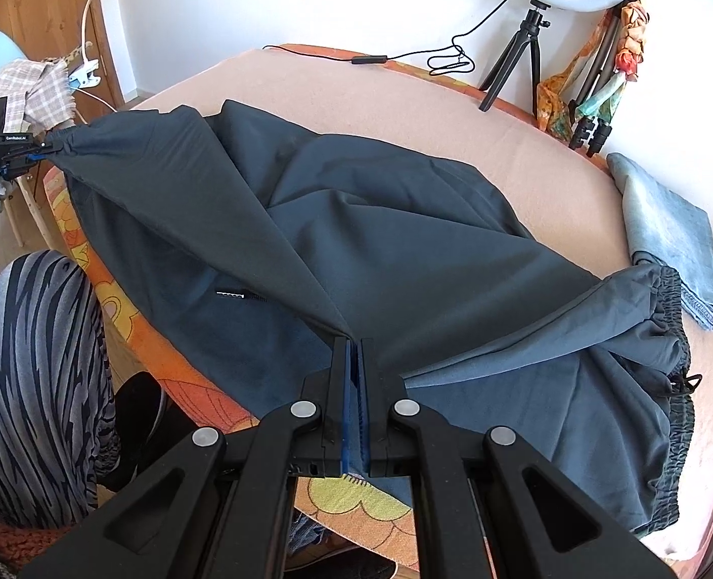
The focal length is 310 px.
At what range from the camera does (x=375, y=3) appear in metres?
0.414

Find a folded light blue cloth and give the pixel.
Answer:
(670, 231)

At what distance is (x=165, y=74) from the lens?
3.022 feet

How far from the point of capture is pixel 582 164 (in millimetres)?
369

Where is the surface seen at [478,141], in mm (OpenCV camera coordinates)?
(161, -190, 353)

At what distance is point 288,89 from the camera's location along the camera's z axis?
1.277 feet

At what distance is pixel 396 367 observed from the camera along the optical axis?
0.178m

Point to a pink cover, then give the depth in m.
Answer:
[503, 144], 0.359 m

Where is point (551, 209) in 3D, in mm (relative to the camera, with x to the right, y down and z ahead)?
(223, -87, 299)

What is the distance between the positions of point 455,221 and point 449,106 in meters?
0.280

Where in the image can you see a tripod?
(528, 31)

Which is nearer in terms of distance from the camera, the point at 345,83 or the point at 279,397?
the point at 279,397

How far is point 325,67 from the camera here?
457 millimetres

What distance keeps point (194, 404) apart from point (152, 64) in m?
1.532

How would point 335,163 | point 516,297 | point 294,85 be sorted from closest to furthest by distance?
1. point 516,297
2. point 335,163
3. point 294,85

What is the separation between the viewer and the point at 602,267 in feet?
0.862

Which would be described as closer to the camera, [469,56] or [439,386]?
[439,386]

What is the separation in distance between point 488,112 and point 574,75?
17.6 cm

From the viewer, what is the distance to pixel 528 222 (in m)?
0.282

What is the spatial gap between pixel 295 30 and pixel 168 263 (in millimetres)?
681
